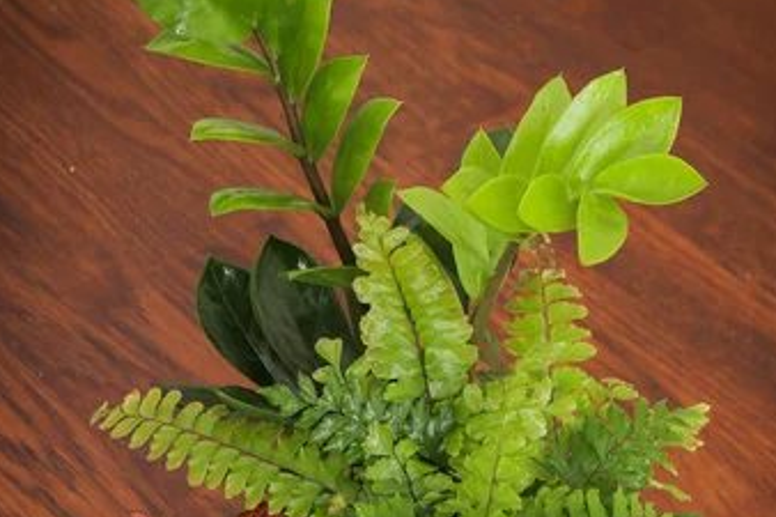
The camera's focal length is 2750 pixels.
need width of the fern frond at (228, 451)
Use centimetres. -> Approximately 3 centimetres.
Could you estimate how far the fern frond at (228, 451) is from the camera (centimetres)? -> I'd estimate 106 centimetres.
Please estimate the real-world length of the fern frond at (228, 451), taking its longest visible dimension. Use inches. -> Best guess, 4 inches.
